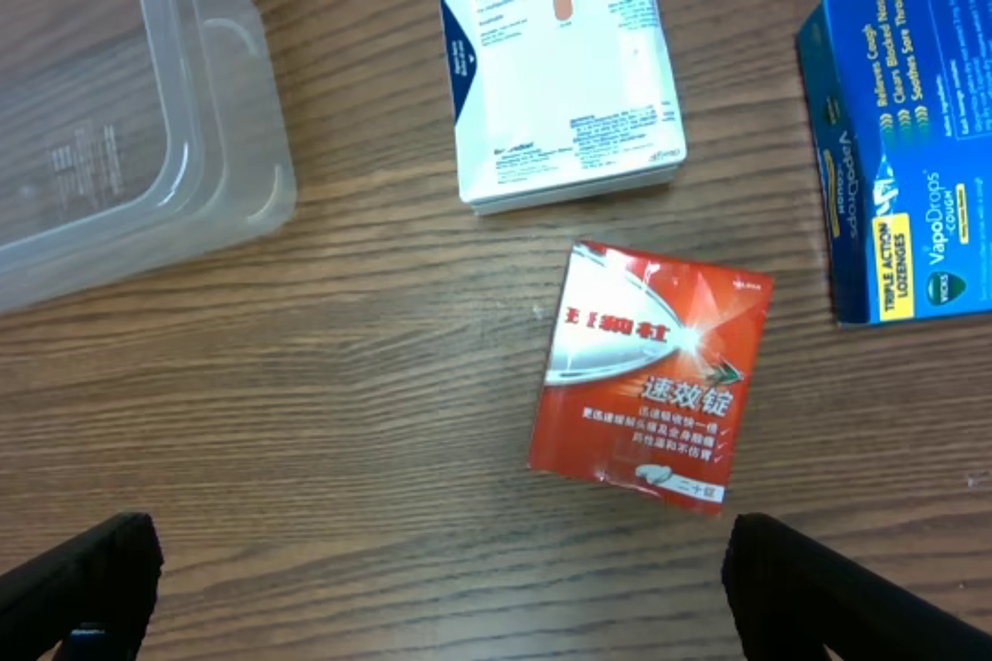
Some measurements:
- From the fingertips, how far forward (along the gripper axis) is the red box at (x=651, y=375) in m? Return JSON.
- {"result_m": 0.113}
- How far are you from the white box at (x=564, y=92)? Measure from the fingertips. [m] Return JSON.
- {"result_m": 0.172}
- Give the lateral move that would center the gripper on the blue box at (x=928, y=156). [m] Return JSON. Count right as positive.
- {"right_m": 0.157}
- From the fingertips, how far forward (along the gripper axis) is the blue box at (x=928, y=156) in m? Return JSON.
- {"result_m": 0.123}
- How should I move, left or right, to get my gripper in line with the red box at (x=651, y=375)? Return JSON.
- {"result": "right"}
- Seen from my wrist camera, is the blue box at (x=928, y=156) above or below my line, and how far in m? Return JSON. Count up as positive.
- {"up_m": 0.043}
